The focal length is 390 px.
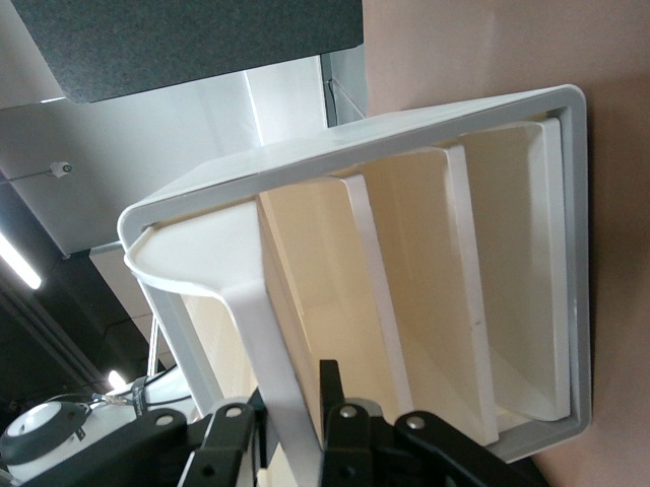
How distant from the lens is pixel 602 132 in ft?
0.81

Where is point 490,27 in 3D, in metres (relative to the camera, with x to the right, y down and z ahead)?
(0.135, -0.184, 0.325)

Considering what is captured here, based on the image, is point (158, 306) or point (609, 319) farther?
point (609, 319)

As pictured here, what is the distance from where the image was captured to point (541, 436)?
329mm

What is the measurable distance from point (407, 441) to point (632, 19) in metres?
0.25

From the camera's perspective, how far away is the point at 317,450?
0.13 meters

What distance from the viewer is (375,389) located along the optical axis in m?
0.38

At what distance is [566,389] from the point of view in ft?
1.05

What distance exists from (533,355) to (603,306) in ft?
0.26

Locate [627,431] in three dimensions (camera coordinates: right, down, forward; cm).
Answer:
(22.2, 13.7, 29.0)

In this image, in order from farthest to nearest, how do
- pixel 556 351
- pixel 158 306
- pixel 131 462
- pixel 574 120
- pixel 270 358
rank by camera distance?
pixel 556 351
pixel 574 120
pixel 158 306
pixel 270 358
pixel 131 462

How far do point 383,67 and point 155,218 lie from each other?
478mm

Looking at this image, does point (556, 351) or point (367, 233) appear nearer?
point (367, 233)

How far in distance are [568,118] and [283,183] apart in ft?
0.60

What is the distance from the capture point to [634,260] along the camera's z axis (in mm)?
247

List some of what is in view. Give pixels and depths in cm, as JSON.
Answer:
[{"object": "lip", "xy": [269, 355], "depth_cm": 12.1}]

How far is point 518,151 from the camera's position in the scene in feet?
0.92

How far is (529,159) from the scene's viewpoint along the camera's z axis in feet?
0.90
